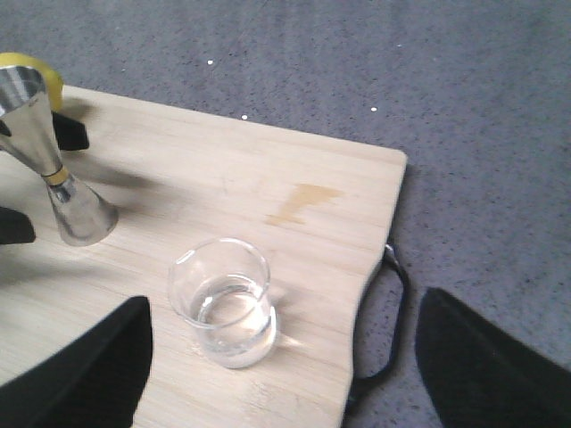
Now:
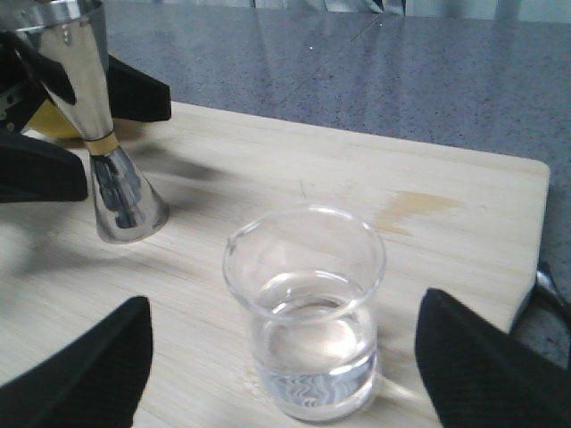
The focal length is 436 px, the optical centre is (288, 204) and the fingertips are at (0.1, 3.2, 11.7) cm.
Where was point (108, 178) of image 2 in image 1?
[64, 200]
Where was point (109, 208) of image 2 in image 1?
[68, 221]
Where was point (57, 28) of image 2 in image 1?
[14, 111]
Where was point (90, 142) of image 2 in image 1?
[47, 176]
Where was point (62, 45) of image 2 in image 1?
[19, 121]
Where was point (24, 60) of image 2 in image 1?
out of view
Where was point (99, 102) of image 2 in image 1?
[50, 150]
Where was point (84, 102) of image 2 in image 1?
[39, 153]
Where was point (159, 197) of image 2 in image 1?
[107, 203]
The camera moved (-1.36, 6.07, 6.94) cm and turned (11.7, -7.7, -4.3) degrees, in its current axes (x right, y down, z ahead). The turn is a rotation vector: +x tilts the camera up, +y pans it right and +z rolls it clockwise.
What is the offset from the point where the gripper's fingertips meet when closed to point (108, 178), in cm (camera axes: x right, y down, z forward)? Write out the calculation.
In image 1: (64, 200)
Lens distortion: small
Corrected for the turn = (64, 200) rotated by (-11.7, 7.7, 4.3) degrees = (129, 274)
Shift in y = 274 - 178 = 96 px
Pixels from centre = 274 - 204 = 70 px
Depth = (focal length * move down - pixels from centre * move ahead) / shift = (436 * 6.07 - 70 * 6.94) / 96 = (2646.52 - 485.8) / 96 = 2160.72 / 96 = 22.5 cm
Right of the camera = (x - centre x) * depth / focal length = (108 - 288) * 22.5 / 436 = -9.3 cm
Down from the camera = (y - centre y) * depth / focal length = (178 - 204) * 22.5 / 436 = -1.3 cm
From the fingertips = (right, down, depth) - fingertips = (-9.3, -1.3, 22.5) - (0.1, 3.2, 11.7) = (-9.4, -4.5, 10.8) cm
Would the fingertips close on that exact spot? no
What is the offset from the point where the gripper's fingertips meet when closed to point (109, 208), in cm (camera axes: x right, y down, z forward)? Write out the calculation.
In image 1: (68, 221)
Lens distortion: small
Corrected for the turn = (68, 221) rotated by (-11.7, 7.7, 4.3) degrees = (129, 294)
Shift in y = 294 - 208 = 86 px
Pixels from centre = 294 - 204 = 90 px
Depth = (focal length * move down - pixels from centre * move ahead) / shift = (436 * 6.07 - 90 * 6.94) / 86 = (2646.52 - 624.6) / 86 = 2021.92 / 86 = 23.5 cm
Right of the camera = (x - centre x) * depth / focal length = (109 - 288) * 23.5 / 436 = -9.6 cm
Down from the camera = (y - centre y) * depth / focal length = (208 - 204) * 23.5 / 436 = 0.2 cm
From the fingertips = (right, down, depth) - fingertips = (-9.6, 0.2, 23.5) - (0.1, 3.2, 11.7) = (-9.7, -3.0, 11.8) cm
Would the fingertips close on that exact spot? no
